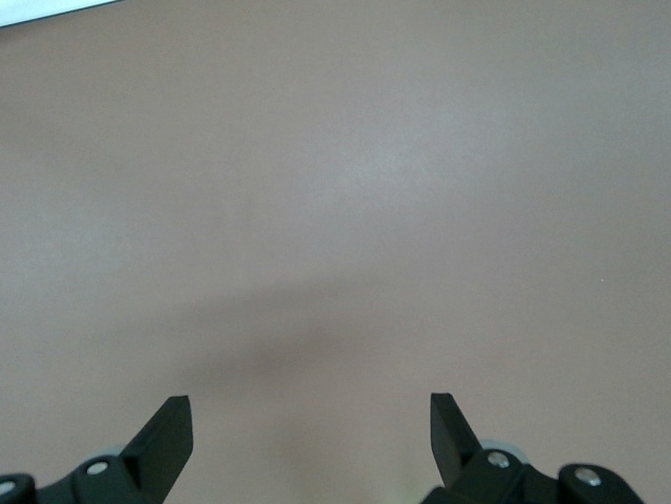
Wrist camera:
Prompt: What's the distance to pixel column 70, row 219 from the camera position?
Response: The depth of pixel column 70, row 219 is 65.4 cm.

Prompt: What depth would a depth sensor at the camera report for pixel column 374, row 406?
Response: Pixel column 374, row 406 is at a depth of 67.2 cm.

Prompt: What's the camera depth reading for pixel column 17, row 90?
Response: The depth at pixel column 17, row 90 is 63.6 cm.

